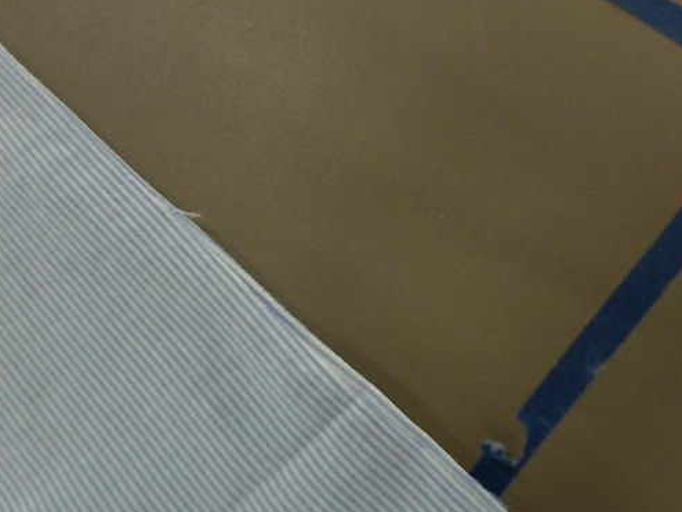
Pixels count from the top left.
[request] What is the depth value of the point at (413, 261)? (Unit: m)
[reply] about 0.190 meters
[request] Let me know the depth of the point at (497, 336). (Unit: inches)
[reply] about 7.2 inches
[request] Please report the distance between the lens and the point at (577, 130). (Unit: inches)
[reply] about 7.4 inches
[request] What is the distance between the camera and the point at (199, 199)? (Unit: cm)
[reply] about 20.8 centimeters
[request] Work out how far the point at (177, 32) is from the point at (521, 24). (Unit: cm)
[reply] about 11.4 centimeters
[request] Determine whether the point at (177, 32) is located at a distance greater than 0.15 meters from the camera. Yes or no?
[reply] yes
